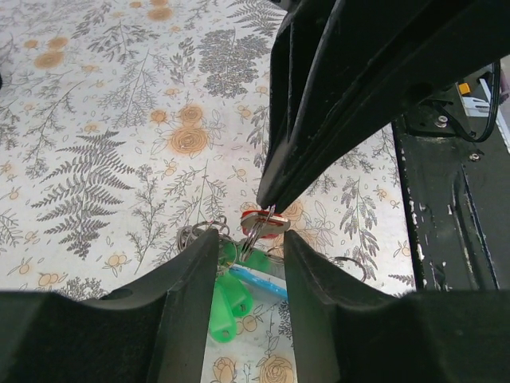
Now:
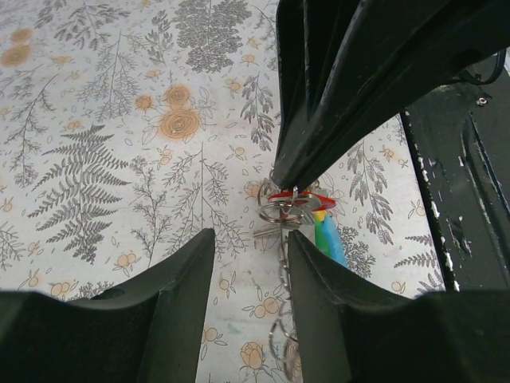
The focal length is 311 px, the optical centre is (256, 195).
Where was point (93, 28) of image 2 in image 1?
[124, 44]
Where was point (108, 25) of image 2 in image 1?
[138, 43]
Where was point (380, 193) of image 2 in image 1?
[369, 229]
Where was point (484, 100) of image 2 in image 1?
[476, 155]
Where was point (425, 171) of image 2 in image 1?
[414, 215]
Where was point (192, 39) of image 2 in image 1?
[212, 66]
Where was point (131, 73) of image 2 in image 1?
[151, 88]
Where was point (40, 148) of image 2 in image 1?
[55, 145]
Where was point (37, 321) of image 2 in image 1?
on the gripper
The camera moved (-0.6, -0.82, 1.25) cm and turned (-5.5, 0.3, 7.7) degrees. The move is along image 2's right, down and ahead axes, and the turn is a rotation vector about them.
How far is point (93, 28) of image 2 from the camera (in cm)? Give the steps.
Same point in image 1: (124, 44)
Lens distortion: small
With the camera's turn undone = (124, 44) rotated by (5.5, -0.3, -7.7) degrees = (93, 26)
Disparity in y = 26 - 28 = -2 px, too small to triangulate
Depth by eye ≈ 41.6 cm
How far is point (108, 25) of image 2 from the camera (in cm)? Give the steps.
Same point in image 1: (138, 43)
Lens distortion: small
With the camera's turn undone = (138, 43) rotated by (5.5, -0.3, -7.7) degrees = (108, 22)
Disparity in y = 22 - 25 = -3 px, too small to triangulate
Depth by eye ≈ 41.7 cm
